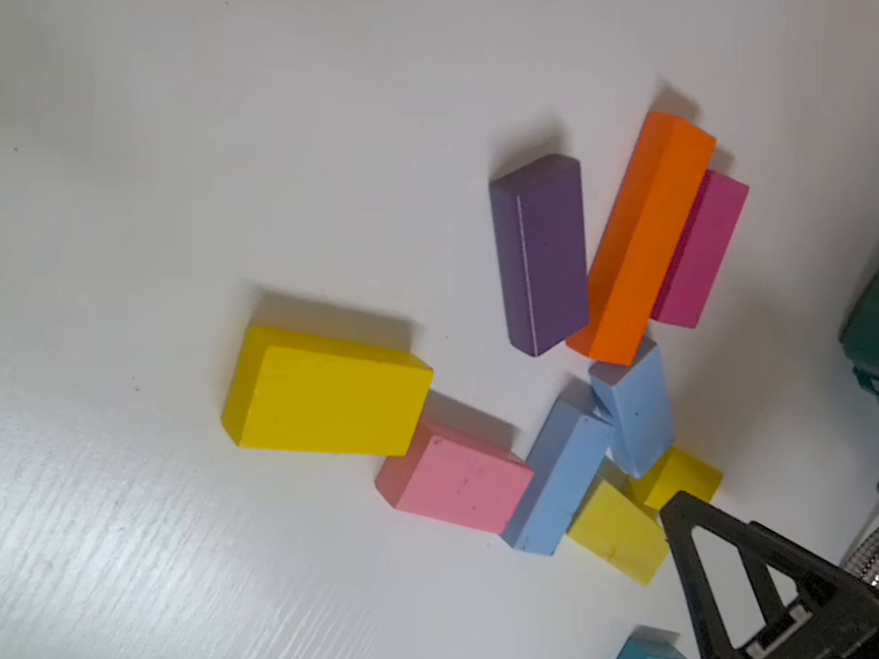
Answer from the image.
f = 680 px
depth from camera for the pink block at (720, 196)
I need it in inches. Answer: 10.7
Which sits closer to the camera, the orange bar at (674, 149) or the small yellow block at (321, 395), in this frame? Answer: small yellow block
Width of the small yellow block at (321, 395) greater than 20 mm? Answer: Yes
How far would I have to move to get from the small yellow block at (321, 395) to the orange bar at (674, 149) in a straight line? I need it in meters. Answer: 0.154
